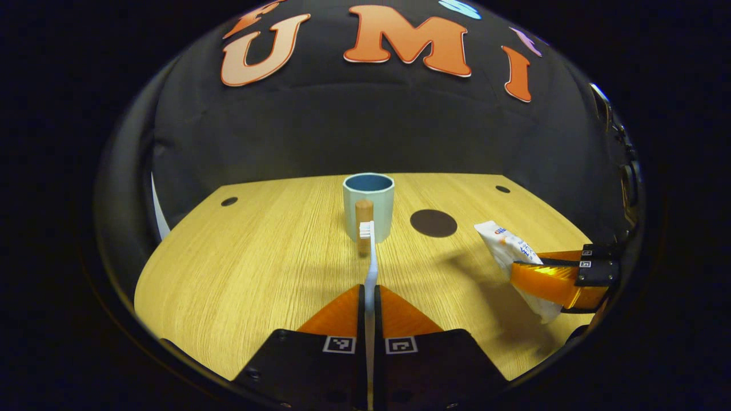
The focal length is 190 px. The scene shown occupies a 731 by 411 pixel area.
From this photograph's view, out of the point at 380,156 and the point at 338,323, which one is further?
the point at 380,156

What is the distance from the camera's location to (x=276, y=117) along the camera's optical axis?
0.419 m

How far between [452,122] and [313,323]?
1.953ft

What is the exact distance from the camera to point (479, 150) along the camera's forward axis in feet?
1.670

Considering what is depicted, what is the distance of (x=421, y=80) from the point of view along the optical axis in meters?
0.358

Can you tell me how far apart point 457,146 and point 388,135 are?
0.233 m

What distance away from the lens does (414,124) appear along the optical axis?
0.457m

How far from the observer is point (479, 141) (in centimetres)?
48.5

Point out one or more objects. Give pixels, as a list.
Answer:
- cup (369, 205)
- toothbrush (372, 257)

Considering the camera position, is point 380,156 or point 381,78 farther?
point 380,156

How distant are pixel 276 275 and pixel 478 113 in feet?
2.280

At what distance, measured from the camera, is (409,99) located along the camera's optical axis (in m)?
0.401

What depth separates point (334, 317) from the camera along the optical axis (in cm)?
9.1

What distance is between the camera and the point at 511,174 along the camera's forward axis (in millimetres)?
572

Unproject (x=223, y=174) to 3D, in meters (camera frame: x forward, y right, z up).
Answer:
(0.508, -0.525, 0.138)

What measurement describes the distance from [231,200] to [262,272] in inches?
14.09

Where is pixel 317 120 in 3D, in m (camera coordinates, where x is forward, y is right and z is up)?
(0.440, -0.133, 0.274)

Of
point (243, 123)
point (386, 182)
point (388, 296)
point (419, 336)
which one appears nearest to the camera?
point (419, 336)
